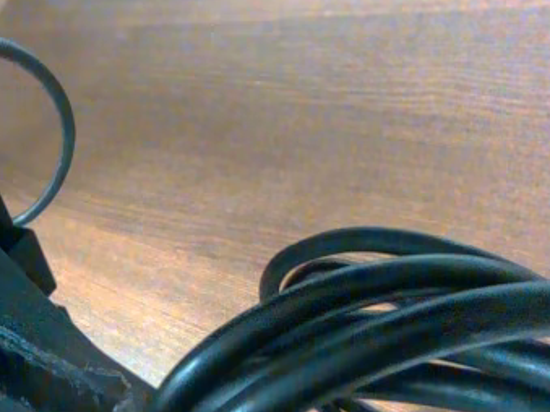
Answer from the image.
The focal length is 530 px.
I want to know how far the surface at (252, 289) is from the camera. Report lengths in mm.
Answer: 444 mm.
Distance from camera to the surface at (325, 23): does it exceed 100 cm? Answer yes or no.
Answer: No.
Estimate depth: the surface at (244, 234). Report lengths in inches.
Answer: 18.6 in.
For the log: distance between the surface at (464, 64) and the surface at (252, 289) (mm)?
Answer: 255 mm.
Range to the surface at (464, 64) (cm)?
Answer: 46.6 cm.
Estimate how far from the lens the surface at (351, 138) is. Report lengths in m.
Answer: 0.476 m.
